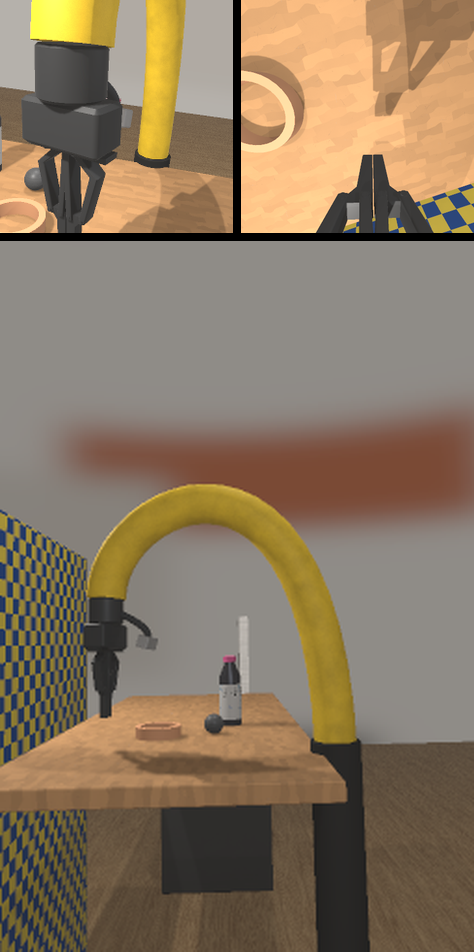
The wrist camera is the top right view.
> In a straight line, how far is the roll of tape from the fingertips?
17.2 centimeters
